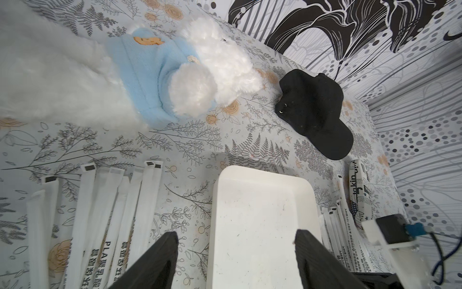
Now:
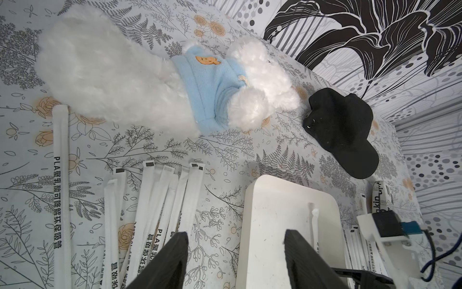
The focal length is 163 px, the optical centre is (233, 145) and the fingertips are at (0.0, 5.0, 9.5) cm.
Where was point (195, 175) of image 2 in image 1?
[150, 175]
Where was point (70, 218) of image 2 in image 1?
out of view
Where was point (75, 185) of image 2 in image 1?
out of view
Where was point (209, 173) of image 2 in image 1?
[169, 170]
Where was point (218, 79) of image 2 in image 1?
[160, 61]
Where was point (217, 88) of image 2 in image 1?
[159, 71]
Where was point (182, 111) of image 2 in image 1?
[116, 100]
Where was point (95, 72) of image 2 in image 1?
out of view
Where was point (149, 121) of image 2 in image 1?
[66, 113]
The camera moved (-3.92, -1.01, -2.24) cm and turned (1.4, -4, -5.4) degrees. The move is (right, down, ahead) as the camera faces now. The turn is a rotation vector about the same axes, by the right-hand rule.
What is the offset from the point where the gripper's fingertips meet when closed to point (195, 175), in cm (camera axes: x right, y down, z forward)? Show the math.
Match in image 1: (150, 175)
Lens distortion: small
Without the rotation = (150, 175) rotated by (-1.4, 4, 5.4) degrees = (161, 171)
Disparity in x = 161 - 195 = -34 px
Pixels from centre = 161 - 233 = -72 px
Depth = (focal length × move right - pixels from centre × move ahead) / disparity = (163 × (-3.92) - (-72) × (-2.24)) / (-34) = (-638.96 - 161.28) / (-34) = -800.24 / (-34) = 23.5 cm
Right of the camera ≈ -5.6 cm
Down from the camera ≈ 4.1 cm
From the fingertips = (right, down, depth) - fingertips = (-5.6, 4.1, 23.5) - (0.0, 5.0, 9.5) = (-5.6, -0.9, 14.0) cm
Between the fingers? no
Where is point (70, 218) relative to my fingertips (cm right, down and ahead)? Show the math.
Match in image 1: out of view, so can't triangulate
Depth ≈ 17.7 cm
Right of the camera ≈ -17.8 cm
Down from the camera ≈ 7.4 cm
From the fingertips = (right, down, depth) - fingertips = (-17.8, 7.4, 17.7) - (0.0, 5.0, 9.5) = (-17.8, 2.4, 8.2) cm
Between the fingers? no
